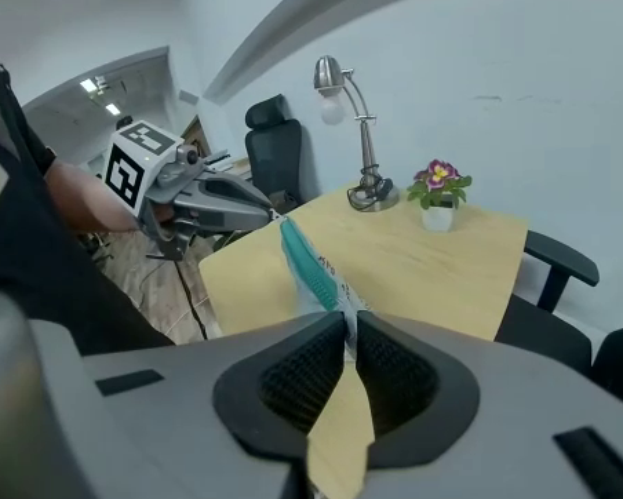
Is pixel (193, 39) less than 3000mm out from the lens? yes
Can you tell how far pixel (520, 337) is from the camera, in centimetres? 35.8cm
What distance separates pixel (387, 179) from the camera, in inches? 20.5in
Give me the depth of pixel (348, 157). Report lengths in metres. 0.918m
